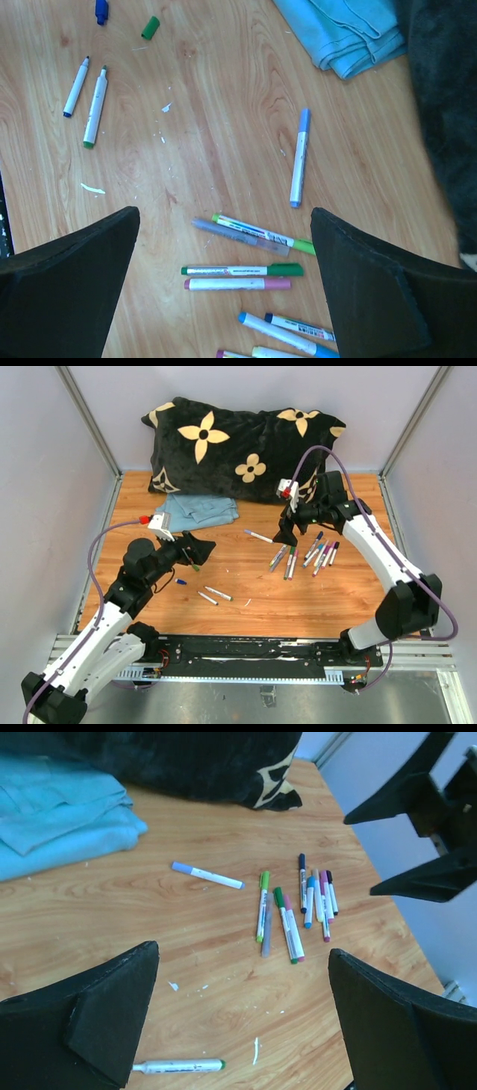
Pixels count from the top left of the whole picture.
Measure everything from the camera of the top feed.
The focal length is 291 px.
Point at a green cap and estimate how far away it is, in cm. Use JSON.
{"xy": [151, 28], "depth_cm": 38.4}
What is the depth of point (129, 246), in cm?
13.9
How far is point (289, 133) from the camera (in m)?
0.367
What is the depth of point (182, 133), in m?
0.370
